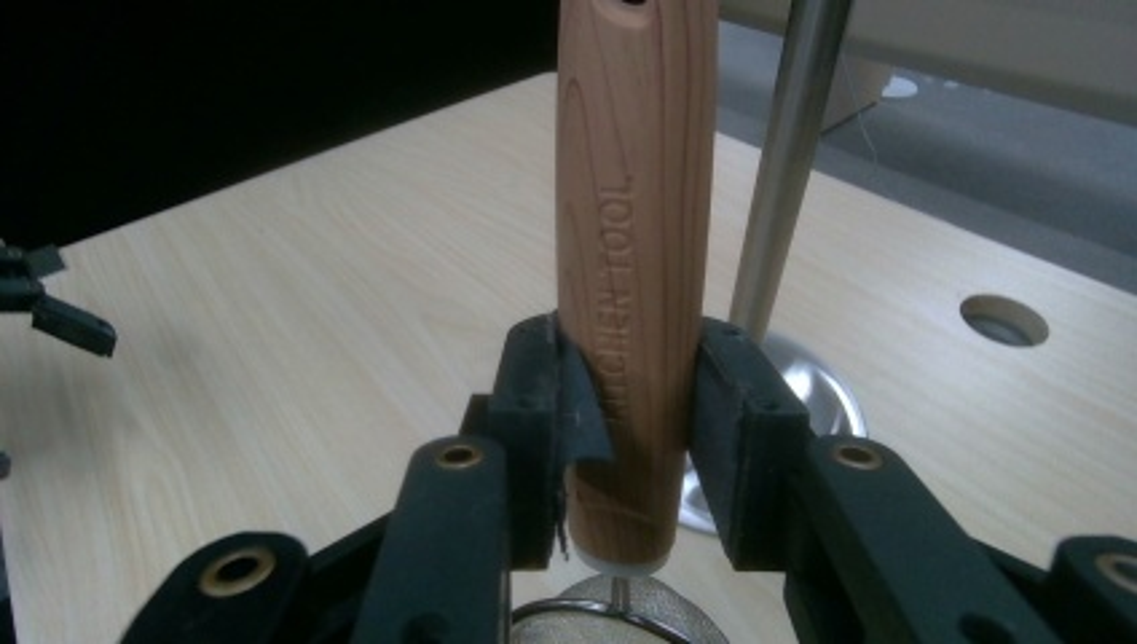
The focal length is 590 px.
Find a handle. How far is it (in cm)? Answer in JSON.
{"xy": [636, 46], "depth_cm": 7.4}
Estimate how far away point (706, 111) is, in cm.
8.0
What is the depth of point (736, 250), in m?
0.429
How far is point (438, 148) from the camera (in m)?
0.561
